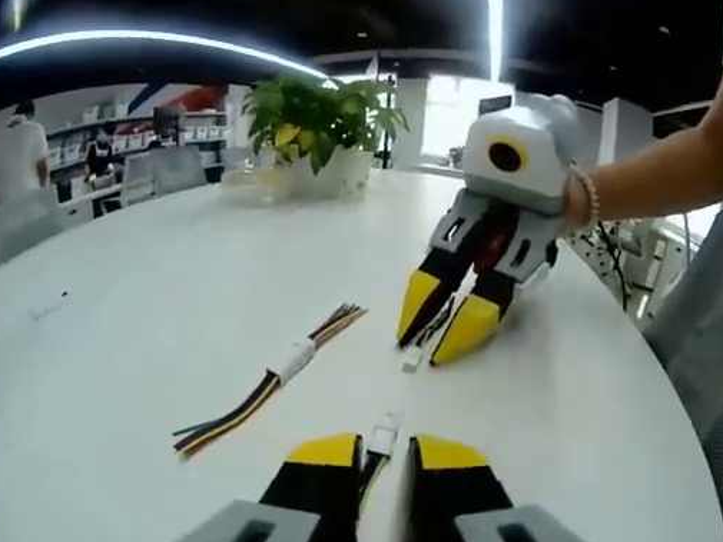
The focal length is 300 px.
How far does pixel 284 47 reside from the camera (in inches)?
163.87

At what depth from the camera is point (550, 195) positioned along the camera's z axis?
0.17 metres

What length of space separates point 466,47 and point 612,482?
5296mm

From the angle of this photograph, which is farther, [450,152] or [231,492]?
[450,152]

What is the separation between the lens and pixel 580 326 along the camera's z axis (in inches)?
8.34

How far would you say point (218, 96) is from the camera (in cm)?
508.1

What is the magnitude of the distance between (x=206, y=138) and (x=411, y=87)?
4.08m

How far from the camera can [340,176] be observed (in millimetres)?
647

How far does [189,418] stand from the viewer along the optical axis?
0.12 metres

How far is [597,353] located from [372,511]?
0.20 metres

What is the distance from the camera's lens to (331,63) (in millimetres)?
5020

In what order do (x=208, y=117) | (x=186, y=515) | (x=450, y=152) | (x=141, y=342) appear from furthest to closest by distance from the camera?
(x=208, y=117)
(x=450, y=152)
(x=141, y=342)
(x=186, y=515)

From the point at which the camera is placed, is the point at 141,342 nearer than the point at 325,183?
Yes

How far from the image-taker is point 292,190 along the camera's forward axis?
668 millimetres

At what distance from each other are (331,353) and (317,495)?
0.389 feet

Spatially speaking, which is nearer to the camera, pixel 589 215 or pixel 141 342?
pixel 141 342

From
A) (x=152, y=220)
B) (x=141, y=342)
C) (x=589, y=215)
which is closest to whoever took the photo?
(x=141, y=342)

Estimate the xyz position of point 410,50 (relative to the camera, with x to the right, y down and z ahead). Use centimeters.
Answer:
(71.5, -380.7, 413.1)

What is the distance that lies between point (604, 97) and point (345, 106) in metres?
5.45

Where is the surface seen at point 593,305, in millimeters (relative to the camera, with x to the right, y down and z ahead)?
(245, 32, 251)

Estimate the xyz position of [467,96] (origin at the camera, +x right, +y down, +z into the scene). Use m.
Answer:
(1.824, -3.228, 4.603)

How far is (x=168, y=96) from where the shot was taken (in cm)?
414.5

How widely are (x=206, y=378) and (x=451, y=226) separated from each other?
0.625 feet
